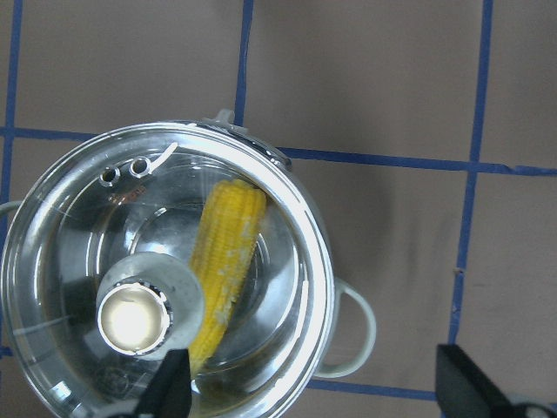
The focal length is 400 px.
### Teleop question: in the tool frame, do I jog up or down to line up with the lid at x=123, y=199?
Up.

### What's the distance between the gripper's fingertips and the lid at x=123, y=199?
10.0in.

